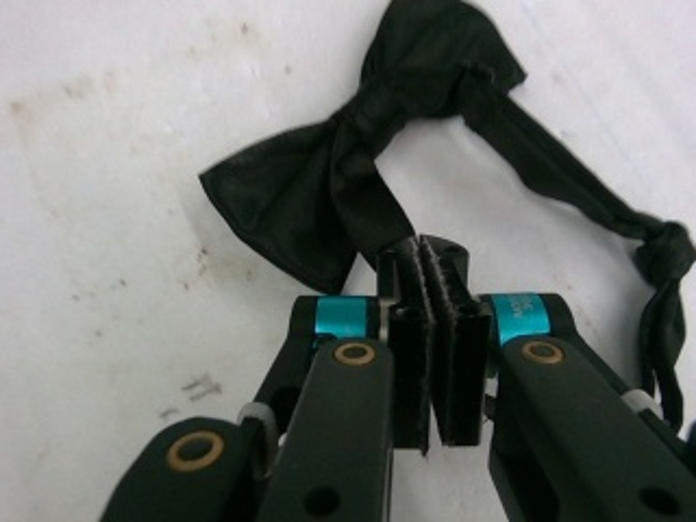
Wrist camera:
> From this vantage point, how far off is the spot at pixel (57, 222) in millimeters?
133 mm
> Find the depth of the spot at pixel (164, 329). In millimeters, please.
125 mm
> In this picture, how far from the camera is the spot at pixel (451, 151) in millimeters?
139 mm
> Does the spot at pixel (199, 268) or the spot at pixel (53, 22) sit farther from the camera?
the spot at pixel (53, 22)
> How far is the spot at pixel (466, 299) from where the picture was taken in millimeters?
82 mm
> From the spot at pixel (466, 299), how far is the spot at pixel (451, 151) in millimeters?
70 mm
